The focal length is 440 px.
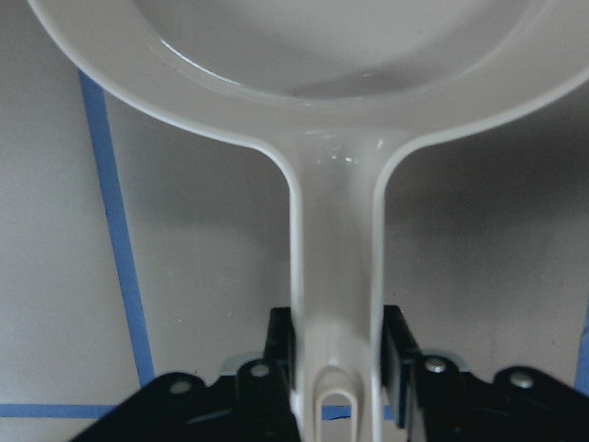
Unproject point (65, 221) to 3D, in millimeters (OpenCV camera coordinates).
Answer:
(-114, 0, 223)

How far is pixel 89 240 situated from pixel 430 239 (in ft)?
0.56

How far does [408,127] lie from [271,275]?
102 mm

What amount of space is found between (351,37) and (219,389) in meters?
0.15

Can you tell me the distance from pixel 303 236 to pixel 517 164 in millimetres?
109

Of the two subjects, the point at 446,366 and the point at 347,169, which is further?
the point at 347,169

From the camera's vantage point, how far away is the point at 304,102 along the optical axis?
0.629 feet

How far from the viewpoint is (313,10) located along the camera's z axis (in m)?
0.18

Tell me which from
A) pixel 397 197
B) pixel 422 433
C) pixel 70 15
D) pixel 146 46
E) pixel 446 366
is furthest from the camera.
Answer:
pixel 397 197

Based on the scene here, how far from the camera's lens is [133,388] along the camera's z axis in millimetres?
252

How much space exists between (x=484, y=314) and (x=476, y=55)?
0.12m

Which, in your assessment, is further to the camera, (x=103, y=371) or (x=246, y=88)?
(x=103, y=371)

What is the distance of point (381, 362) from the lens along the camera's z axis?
0.488ft

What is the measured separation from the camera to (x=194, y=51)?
0.19 metres

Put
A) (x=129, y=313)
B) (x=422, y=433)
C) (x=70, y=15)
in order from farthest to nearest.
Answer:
(x=129, y=313), (x=70, y=15), (x=422, y=433)

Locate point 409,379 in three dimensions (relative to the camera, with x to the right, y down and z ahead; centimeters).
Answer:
(3.0, 4.1, 11.4)

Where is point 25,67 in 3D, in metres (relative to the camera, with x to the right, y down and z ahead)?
(-0.121, -0.069, 0.201)

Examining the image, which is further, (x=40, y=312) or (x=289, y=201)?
(x=40, y=312)

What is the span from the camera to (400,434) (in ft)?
0.82

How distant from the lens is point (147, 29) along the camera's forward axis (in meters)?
0.18

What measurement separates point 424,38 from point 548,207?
97 millimetres

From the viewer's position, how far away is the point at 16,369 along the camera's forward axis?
0.829 feet

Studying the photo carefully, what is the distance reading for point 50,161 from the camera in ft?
0.70
